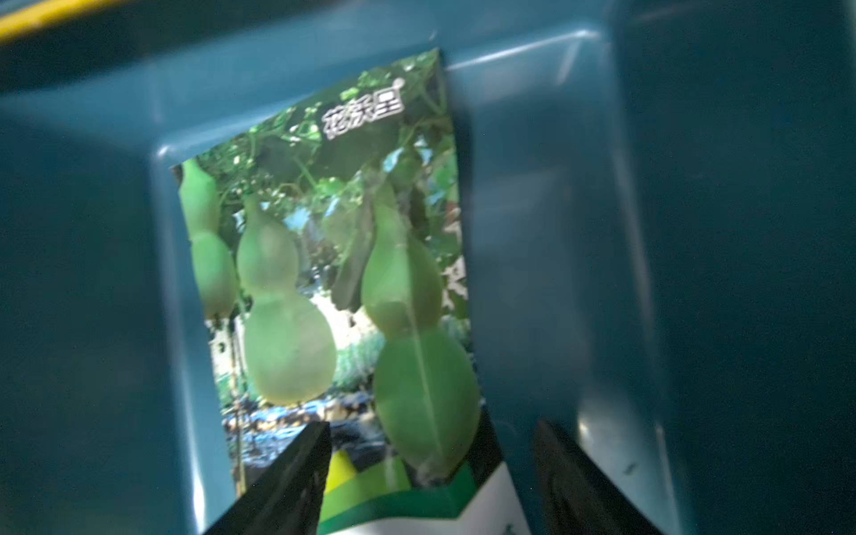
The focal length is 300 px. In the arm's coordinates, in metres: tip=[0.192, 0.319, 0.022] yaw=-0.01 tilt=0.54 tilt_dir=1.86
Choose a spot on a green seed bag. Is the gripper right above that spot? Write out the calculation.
Green seed bag: at (323, 278)
Spot straight below the gripper: (435, 420)
Error right in the image ≈ -0.038 m
Error up in the image ≈ 0.047 m
Image right, in the arm's axes = (cos(yaw), sin(yaw)) = (cos(-0.01), sin(-0.01)) = (1.000, -0.010)
Image up, in the arm's axes = (-sin(yaw), cos(yaw)) = (0.010, 1.000)
Move = error right × image right + error up × image up = -0.038 × (1.000, -0.010) + 0.047 × (0.010, 1.000) = (-0.038, 0.047) m
Target = tip + move = (0.192, 0.319) + (-0.038, 0.047) = (0.154, 0.366) m
Length of the move = √((-0.038)² + 0.047²) = 0.060 m
Lined up (within 0.02 m)? 0.060 ≥ 0.02, so no
